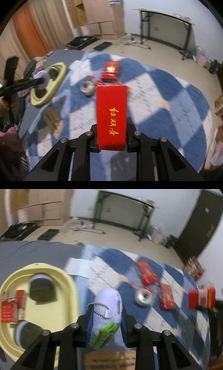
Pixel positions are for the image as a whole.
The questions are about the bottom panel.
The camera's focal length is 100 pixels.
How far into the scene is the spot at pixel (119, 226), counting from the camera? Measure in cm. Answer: 175.1 centimetres
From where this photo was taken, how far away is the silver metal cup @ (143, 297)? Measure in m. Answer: 0.256 metres
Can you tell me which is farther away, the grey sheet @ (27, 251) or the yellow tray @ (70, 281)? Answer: the grey sheet
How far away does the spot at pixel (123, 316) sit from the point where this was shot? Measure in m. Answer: 0.090 metres
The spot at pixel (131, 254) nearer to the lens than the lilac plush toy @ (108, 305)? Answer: nope
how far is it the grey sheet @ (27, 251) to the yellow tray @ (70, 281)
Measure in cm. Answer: 27.1 centimetres
